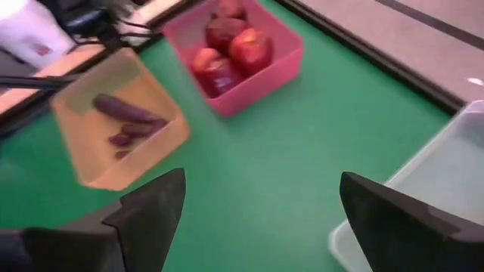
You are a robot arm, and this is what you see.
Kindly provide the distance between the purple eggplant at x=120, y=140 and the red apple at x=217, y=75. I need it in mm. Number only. 224
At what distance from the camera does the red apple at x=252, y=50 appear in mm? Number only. 398
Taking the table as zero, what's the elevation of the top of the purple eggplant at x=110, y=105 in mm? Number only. 41
